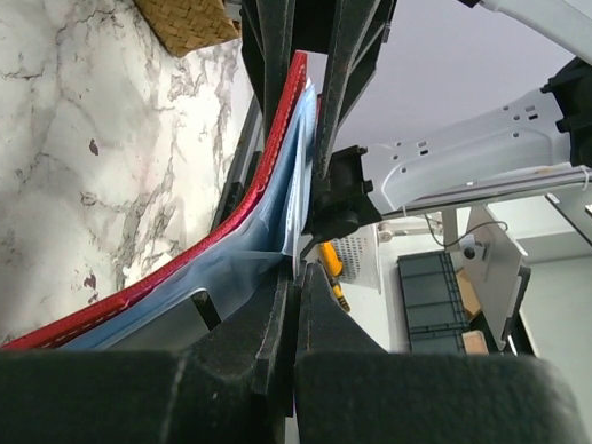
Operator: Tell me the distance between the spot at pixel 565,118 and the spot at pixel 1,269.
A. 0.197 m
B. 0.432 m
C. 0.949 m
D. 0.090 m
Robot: B. 0.432 m
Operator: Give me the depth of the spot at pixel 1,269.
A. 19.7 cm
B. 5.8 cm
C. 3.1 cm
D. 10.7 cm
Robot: A. 19.7 cm
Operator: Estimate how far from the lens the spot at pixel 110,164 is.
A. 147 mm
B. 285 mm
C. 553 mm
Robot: B. 285 mm
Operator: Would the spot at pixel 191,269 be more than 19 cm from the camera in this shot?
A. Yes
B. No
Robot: B. No
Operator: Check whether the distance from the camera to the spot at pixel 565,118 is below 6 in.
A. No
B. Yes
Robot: A. No
